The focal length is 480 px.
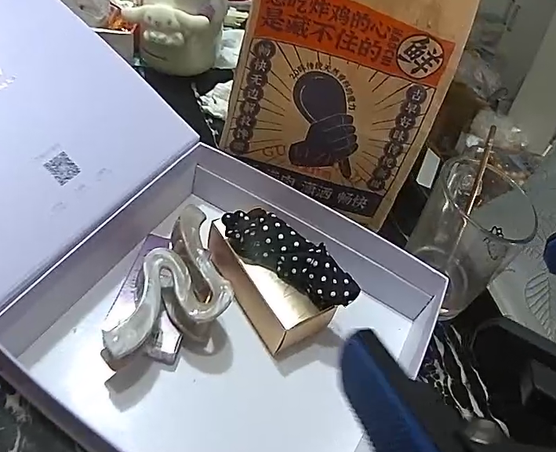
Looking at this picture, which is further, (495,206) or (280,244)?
(495,206)

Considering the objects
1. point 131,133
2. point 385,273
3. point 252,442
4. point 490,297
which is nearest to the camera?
point 252,442

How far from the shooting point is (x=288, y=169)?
0.380 meters

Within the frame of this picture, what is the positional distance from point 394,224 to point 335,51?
0.191m

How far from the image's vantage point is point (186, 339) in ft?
1.033

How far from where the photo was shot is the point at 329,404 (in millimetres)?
311

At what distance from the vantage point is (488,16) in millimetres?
1936

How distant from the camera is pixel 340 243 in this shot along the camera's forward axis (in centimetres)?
36.5

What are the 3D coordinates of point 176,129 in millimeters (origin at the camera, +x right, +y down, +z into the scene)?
(-77, -74, 357)

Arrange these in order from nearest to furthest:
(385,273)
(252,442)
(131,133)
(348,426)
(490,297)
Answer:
(252,442) < (348,426) < (131,133) < (385,273) < (490,297)

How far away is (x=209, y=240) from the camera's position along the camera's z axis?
14.05 inches

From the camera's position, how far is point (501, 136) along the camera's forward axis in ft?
5.017

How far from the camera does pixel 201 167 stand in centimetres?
38.2

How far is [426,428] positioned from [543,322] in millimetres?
819

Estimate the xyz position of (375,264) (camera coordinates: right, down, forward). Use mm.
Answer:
(74, 29, 359)

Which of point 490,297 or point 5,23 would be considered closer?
point 5,23

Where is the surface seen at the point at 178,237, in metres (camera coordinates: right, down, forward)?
(-0.066, 0.008, 0.316)

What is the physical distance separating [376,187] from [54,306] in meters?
0.257

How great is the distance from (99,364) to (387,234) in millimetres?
275

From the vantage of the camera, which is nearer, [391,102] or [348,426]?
[348,426]

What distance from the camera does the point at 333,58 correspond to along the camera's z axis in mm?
316

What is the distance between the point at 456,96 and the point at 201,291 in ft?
5.732

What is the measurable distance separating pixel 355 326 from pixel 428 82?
0.183 metres
